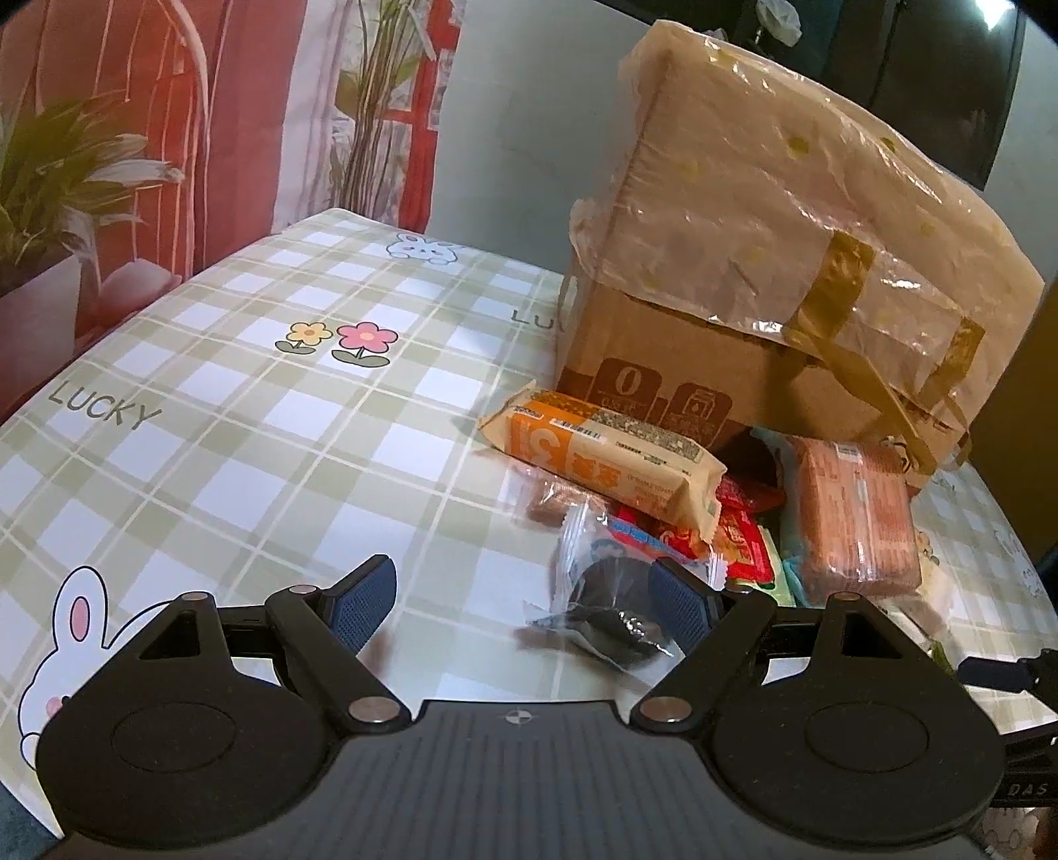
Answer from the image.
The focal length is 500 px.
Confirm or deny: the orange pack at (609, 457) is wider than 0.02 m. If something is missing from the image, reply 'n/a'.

yep

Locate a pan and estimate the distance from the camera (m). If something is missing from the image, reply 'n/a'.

n/a

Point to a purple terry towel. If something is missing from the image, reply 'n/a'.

n/a

